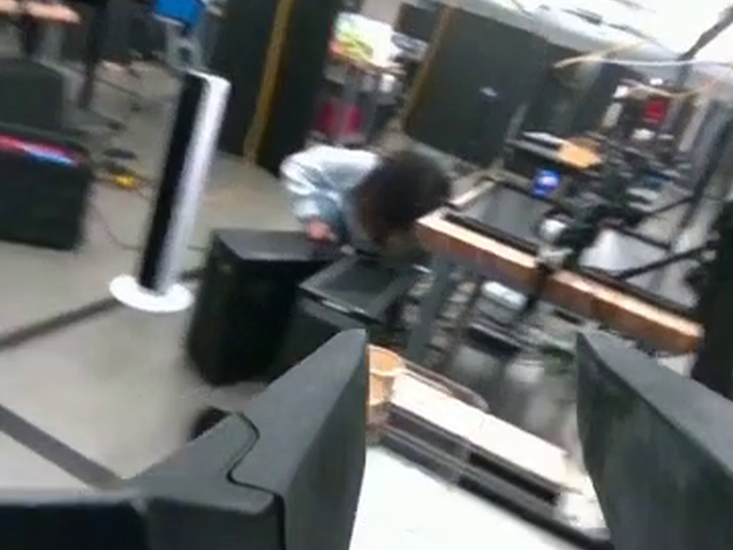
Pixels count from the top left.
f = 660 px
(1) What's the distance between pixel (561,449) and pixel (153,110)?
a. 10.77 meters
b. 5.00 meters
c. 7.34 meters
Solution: b
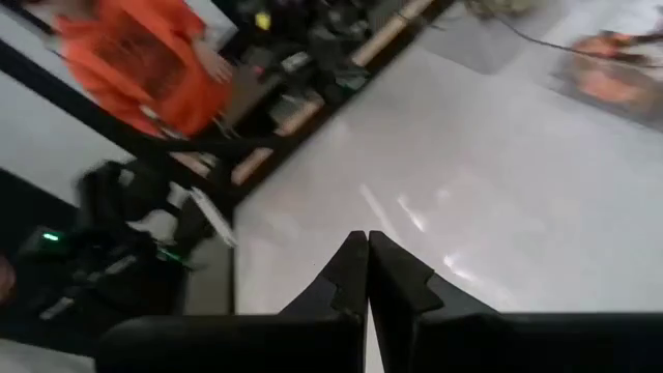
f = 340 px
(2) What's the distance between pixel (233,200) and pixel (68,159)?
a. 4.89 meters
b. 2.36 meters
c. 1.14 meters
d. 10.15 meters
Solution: b
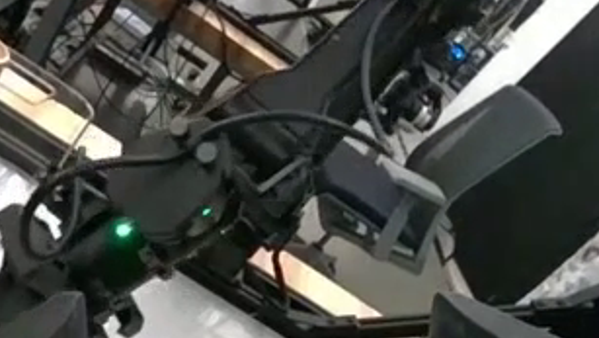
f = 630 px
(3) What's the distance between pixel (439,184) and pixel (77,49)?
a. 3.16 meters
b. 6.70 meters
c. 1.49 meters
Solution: c
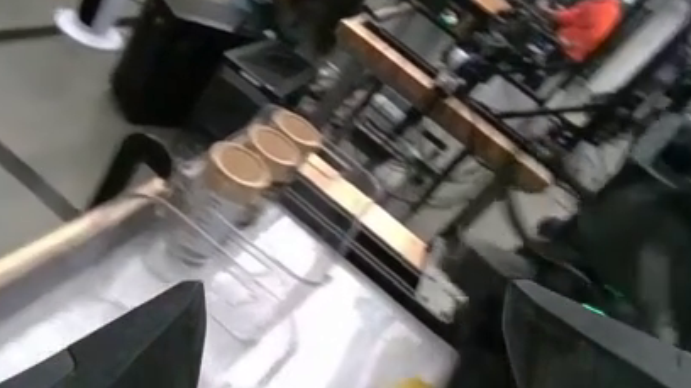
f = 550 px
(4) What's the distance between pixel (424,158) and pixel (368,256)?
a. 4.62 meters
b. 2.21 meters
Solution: b
